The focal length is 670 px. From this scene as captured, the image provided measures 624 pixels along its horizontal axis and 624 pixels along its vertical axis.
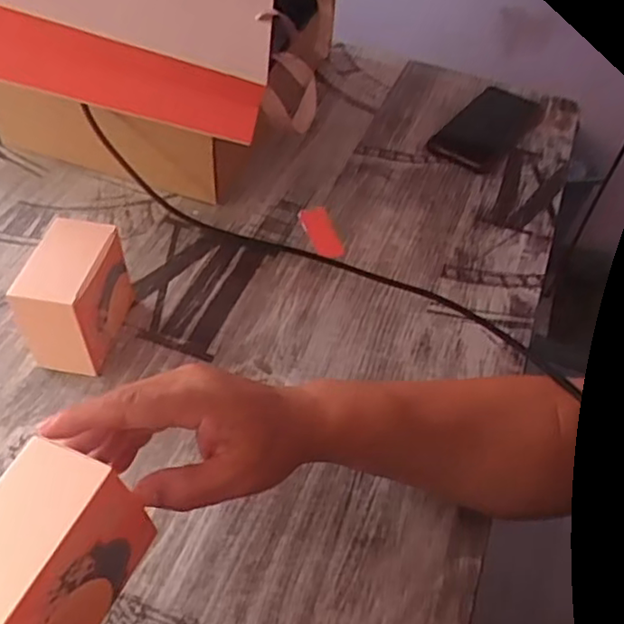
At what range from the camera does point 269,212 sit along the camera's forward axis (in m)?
0.68

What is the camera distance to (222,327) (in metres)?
0.58

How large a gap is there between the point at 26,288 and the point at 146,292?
5.26 inches

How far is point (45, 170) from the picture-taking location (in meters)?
0.69

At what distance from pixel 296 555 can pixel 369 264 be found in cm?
28.5

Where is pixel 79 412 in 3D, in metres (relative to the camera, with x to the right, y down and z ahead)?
(-0.122, 0.053, 0.351)

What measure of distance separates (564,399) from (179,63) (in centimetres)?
40.7

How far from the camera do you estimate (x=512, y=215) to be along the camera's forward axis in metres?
0.70

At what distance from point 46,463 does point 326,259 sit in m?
0.34

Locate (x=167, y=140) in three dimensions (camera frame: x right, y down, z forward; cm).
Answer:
(-13.4, -15.9, 62.2)

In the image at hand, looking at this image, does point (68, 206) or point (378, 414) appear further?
point (68, 206)

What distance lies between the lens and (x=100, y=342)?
0.53 meters

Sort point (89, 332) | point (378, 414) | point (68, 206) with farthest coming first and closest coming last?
point (68, 206) > point (89, 332) > point (378, 414)

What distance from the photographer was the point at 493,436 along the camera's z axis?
0.44 meters

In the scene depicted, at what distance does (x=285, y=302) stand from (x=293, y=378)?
0.08 m

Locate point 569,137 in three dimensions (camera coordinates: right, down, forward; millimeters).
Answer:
(311, -212, 809)

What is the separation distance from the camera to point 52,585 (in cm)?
31.4

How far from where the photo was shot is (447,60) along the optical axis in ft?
4.25

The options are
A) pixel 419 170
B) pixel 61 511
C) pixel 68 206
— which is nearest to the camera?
pixel 61 511

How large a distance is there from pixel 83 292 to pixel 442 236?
35.4 centimetres

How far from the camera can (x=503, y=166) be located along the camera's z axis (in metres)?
0.74

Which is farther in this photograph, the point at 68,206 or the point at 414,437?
the point at 68,206

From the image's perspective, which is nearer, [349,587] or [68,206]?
[349,587]
